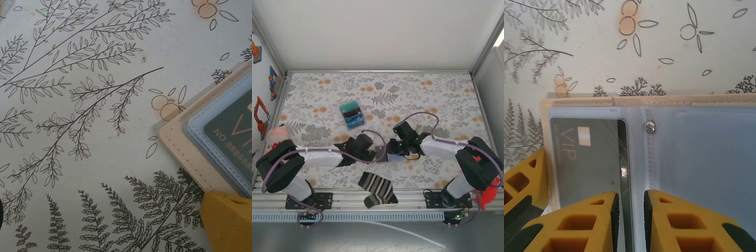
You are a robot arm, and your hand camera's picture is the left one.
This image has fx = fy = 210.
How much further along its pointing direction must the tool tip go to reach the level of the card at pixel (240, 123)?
1.5 cm
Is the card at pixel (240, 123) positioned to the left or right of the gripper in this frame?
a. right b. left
a.
